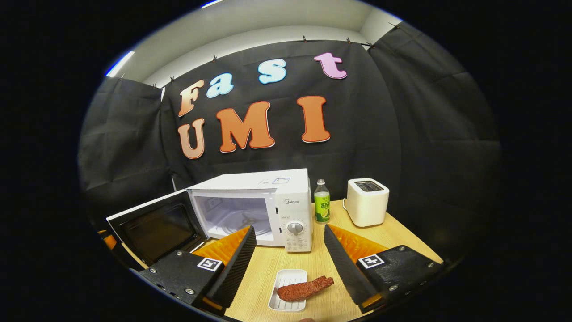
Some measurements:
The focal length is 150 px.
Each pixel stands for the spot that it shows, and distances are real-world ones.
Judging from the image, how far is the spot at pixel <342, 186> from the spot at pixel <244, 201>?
roughly 55.6 centimetres
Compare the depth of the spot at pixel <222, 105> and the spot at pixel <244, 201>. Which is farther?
The spot at pixel <222, 105>, by depth.
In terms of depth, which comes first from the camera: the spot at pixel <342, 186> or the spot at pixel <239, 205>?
The spot at pixel <239, 205> is nearer the lens.
